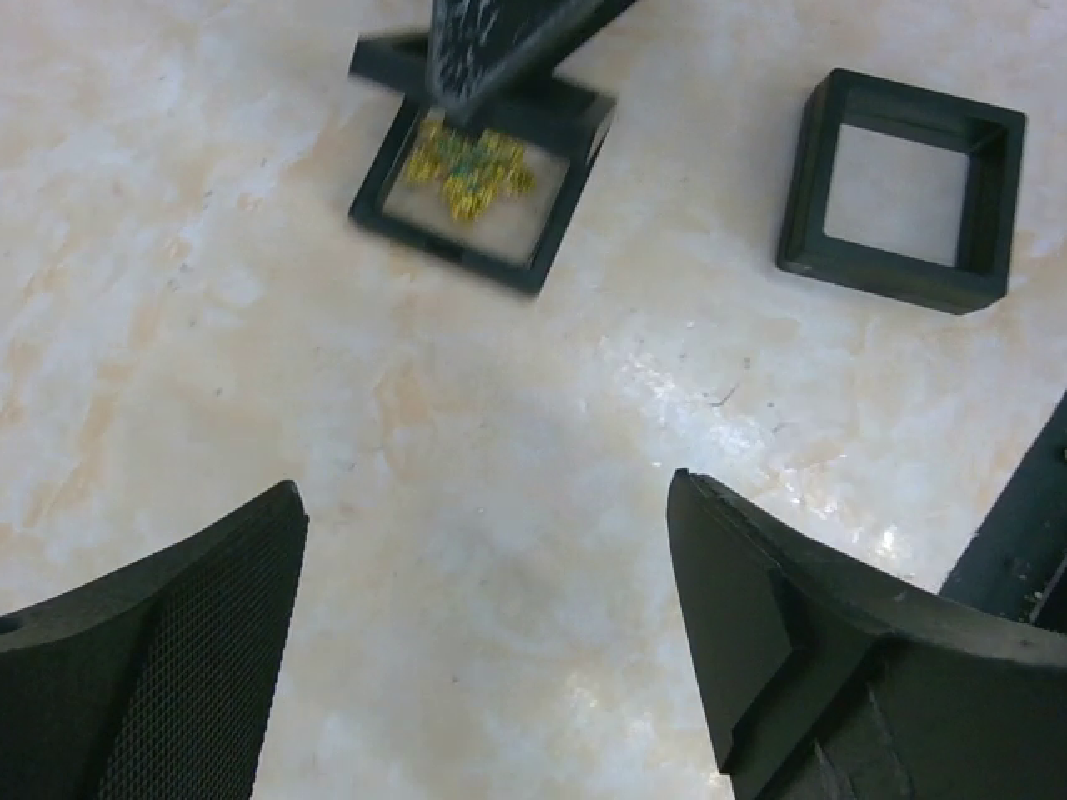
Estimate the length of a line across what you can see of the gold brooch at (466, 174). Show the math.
True span ≈ 4.2 cm
Opposite edges: (411, 156), (525, 194)
Span in the image = √((525 - 411)² + (194 - 156)²) = 120 px
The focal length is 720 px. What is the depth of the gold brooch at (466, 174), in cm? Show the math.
Depth = focal length · true span / span in the image = 720 · 4.2 / 120 = 25.2 cm
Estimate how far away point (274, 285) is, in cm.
24.6
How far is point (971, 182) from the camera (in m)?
0.253
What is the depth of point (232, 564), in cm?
10.3
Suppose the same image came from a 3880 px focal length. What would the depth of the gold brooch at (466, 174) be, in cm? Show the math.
Depth = focal length · true span / span in the image = 3880 · 4.2 / 120 = 135.8 cm
